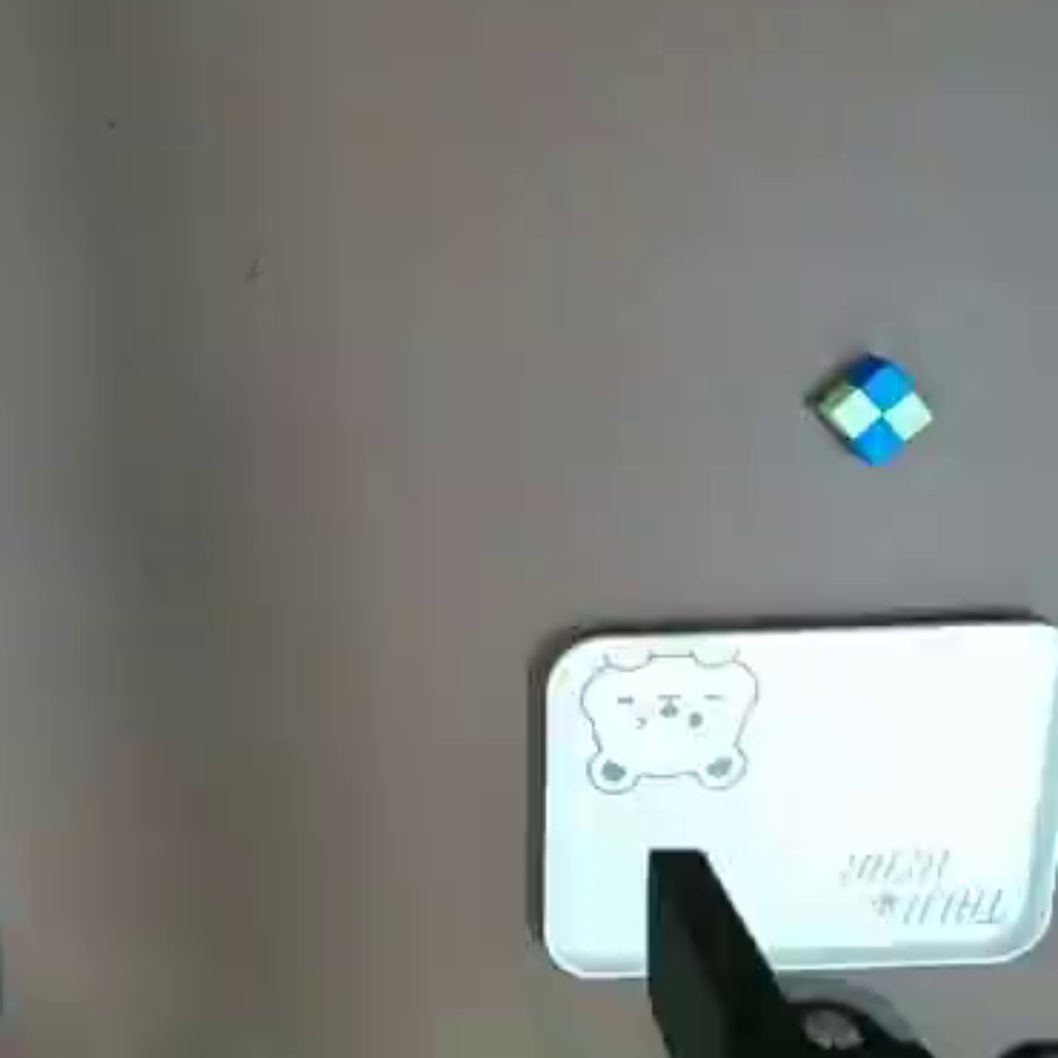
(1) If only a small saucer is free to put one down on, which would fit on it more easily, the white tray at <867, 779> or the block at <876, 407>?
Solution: the block
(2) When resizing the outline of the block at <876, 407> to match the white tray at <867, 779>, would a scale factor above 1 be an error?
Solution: no
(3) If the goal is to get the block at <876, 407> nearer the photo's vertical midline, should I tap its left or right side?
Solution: right
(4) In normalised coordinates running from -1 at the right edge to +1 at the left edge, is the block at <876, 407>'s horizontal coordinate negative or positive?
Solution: negative
